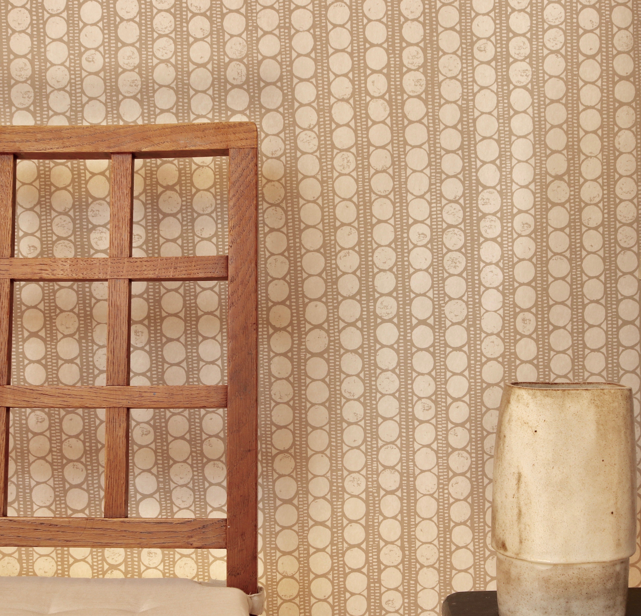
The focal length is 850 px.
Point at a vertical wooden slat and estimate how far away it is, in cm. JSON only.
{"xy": [243, 376], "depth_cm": 100.1}
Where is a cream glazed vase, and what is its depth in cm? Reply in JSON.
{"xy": [565, 500], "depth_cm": 88.1}
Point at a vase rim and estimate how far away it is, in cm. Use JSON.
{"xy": [568, 386], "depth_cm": 98.5}
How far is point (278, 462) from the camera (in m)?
1.121
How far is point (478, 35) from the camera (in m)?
1.121
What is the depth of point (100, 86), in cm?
112.3
